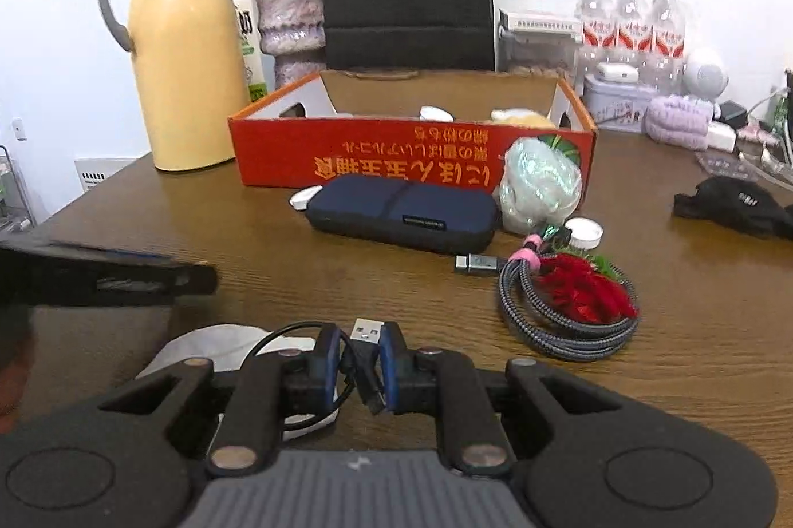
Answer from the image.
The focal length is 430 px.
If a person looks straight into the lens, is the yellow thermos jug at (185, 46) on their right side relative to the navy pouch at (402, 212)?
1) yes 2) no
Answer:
1
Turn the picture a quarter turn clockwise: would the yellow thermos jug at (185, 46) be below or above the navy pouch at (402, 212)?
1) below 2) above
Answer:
2
